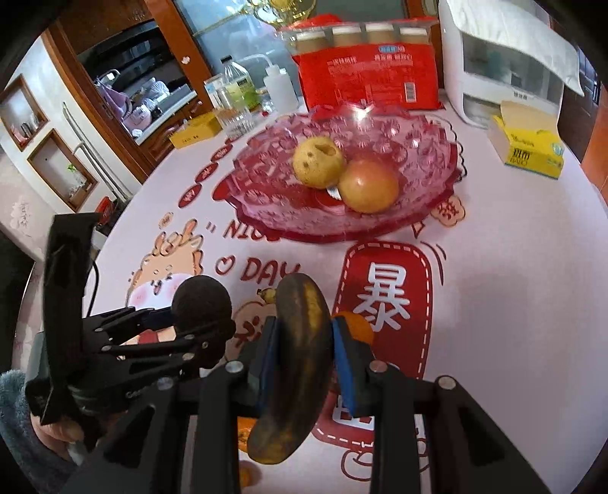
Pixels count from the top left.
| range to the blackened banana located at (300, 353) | 0.10 metres |
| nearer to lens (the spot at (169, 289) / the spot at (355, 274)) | The spot at (355, 274) |
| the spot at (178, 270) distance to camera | 0.31 metres |
